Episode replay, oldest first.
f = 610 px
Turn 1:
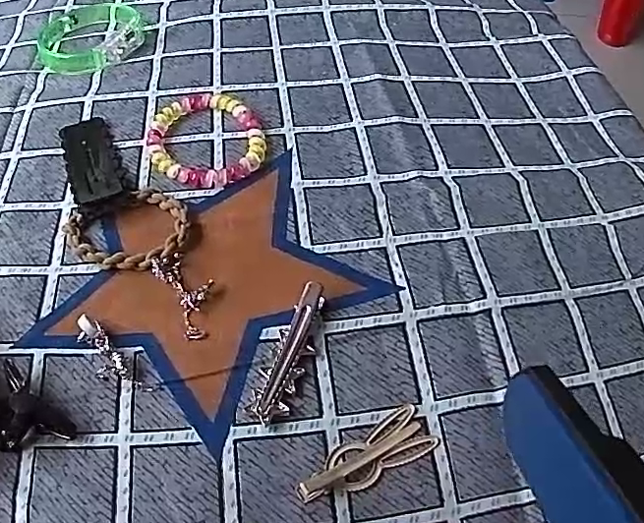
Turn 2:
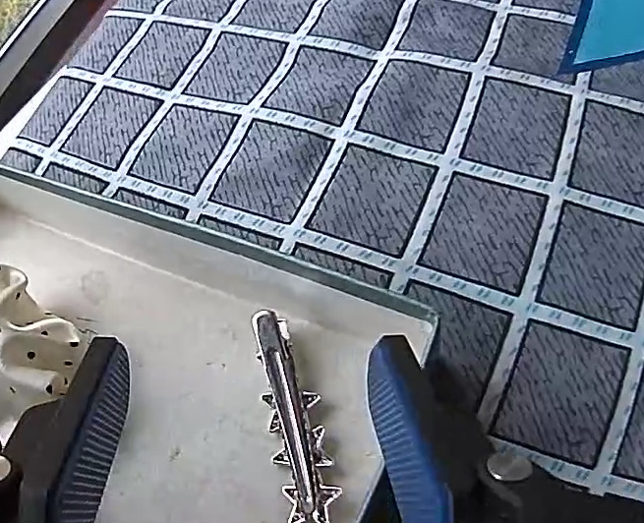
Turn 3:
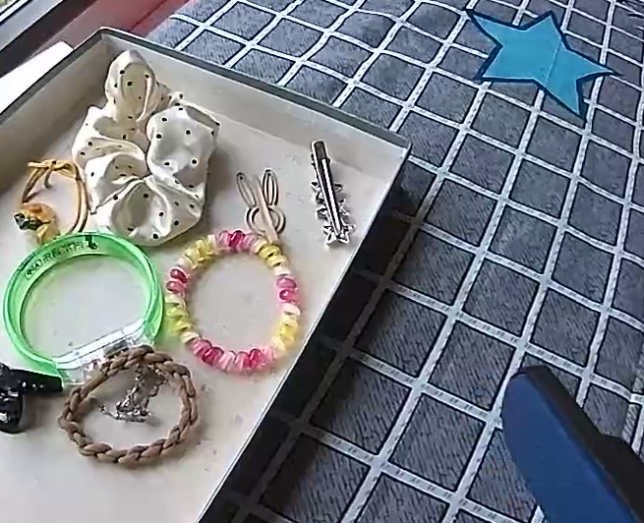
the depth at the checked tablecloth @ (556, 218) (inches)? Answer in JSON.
{"answer_in": 13.3}
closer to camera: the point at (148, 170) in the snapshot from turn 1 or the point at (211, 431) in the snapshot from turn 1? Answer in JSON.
{"answer": "point at (211, 431) in the snapshot from turn 1"}
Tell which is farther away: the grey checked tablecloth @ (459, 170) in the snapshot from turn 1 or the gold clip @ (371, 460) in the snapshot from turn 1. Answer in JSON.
{"answer": "grey checked tablecloth"}
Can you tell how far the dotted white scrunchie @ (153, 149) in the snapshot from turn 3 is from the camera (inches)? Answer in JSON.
{"answer_in": 11.6}
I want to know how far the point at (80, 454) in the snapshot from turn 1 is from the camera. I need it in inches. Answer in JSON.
{"answer_in": 8.3}
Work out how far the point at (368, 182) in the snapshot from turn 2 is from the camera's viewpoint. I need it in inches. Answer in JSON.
{"answer_in": 8.1}
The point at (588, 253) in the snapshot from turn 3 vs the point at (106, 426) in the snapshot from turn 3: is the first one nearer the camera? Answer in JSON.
{"answer": false}
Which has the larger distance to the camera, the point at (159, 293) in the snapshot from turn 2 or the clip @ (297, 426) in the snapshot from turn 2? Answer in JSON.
{"answer": "point at (159, 293) in the snapshot from turn 2"}
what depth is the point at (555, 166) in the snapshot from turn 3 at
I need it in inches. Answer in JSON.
{"answer_in": 14.3}
